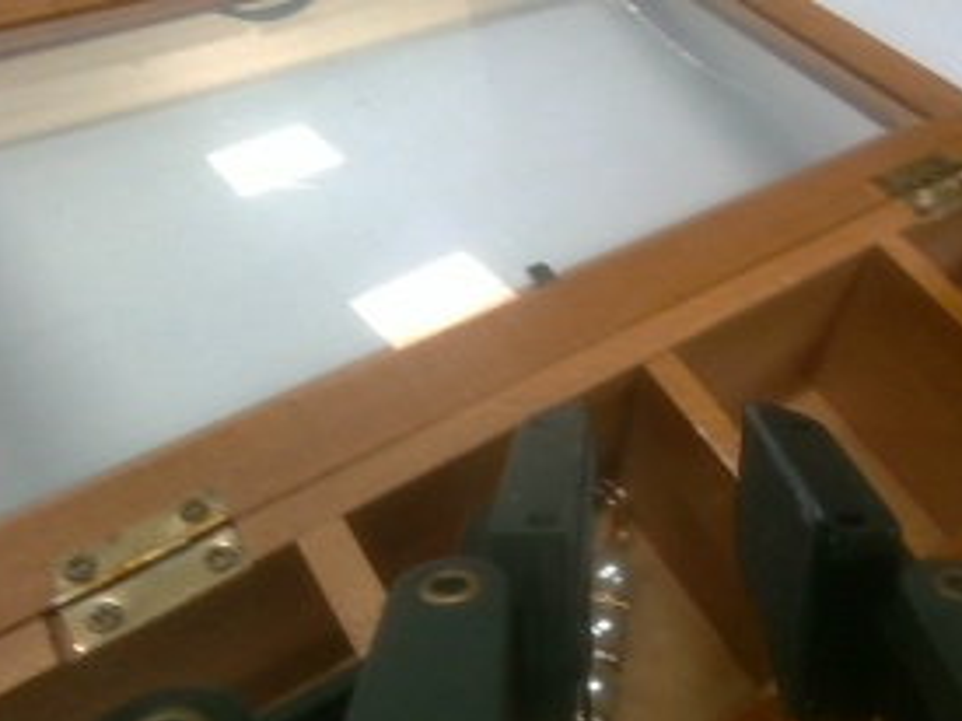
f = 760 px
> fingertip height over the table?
0.062 metres
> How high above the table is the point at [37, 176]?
0.000 metres
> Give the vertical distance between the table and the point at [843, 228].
0.049 metres
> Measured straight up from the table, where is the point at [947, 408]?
0.033 metres
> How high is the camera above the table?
0.163 metres
